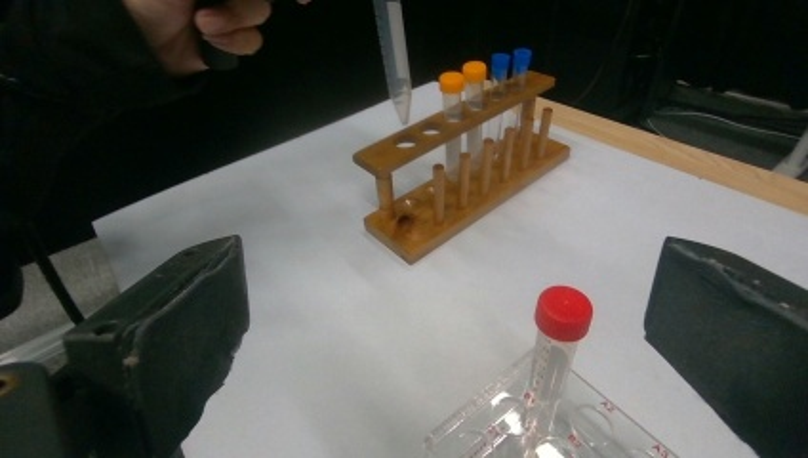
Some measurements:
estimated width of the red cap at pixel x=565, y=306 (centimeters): 2
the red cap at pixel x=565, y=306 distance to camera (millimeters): 160
